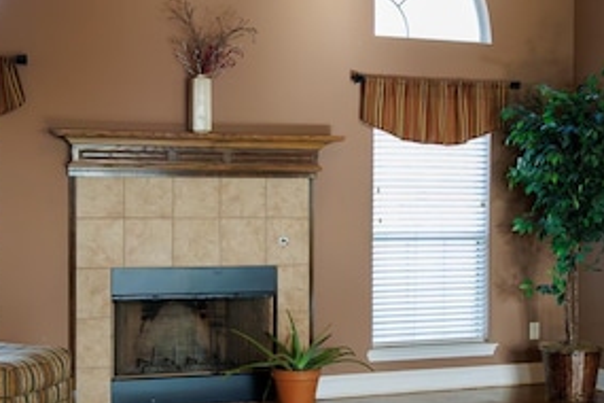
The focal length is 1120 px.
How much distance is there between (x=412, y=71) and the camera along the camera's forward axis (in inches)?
282

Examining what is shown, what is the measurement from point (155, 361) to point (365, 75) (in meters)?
2.17

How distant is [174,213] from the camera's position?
6610mm

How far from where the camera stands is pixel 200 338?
6.85 m

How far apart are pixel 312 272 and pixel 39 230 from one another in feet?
5.41

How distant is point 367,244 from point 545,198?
115 centimetres

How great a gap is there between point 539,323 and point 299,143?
6.99 ft

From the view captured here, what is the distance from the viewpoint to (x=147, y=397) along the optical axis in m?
6.58

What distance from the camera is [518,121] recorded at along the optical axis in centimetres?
723

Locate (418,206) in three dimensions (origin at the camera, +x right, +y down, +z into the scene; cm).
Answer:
(76, 3, 723)

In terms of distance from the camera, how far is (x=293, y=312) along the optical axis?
22.5 feet

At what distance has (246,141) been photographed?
6618mm

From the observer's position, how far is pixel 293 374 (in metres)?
6.43

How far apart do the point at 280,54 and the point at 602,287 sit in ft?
8.55

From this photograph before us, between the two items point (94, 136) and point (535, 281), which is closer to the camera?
point (94, 136)

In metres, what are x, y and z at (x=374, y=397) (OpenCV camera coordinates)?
(0.45, 1.23, 6.97)

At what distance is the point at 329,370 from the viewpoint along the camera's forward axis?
22.9ft

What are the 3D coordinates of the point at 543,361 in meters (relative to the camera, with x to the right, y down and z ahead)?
(1.57, 1.04, 7.16)

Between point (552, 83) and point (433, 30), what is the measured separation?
0.93 meters
